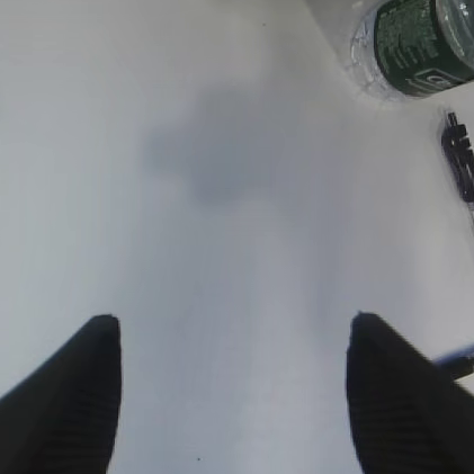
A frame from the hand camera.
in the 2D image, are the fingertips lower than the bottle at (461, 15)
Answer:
Yes.
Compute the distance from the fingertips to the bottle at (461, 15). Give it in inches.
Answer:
About 8.1 inches.
